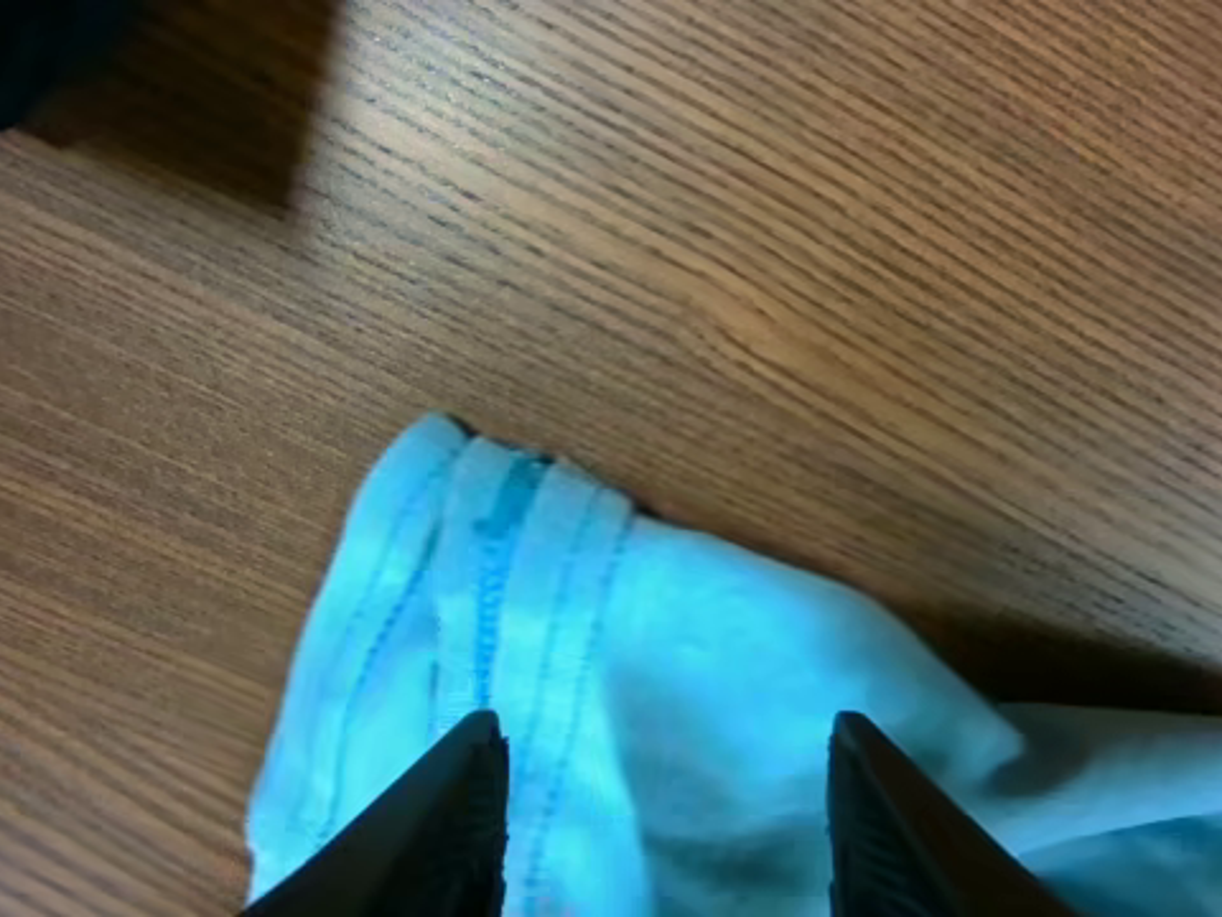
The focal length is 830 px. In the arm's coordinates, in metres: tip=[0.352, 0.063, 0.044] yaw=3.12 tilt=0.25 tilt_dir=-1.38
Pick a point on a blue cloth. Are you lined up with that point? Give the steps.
Blue cloth: pixel (663, 653)
Spot straight below the gripper: (683, 597)
Gap right in the picture ≈ -0.003 m
Gap up in the picture ≈ -0.011 m
Picture right, in the arm's axes = (cos(yaw), sin(yaw)) = (cos(3.12), sin(3.12)) = (-1.000, 0.022)
Picture up, in the arm's axes = (-sin(yaw), cos(yaw)) = (-0.022, -1.000)
Move = gap right × picture right + gap up × picture up = -0.003 × (-1.000, 0.022) + (-0.011) × (-0.022, -1.000) = (0.003, 0.011) m
Target = tip + move = (0.352, 0.063) + (0.003, 0.011) = (0.355, 0.074) m
Length of the move = √(0.003² + 0.011²) = 0.011 m
Lined up (within 0.02 m)? 0.011 < 0.02, so yes
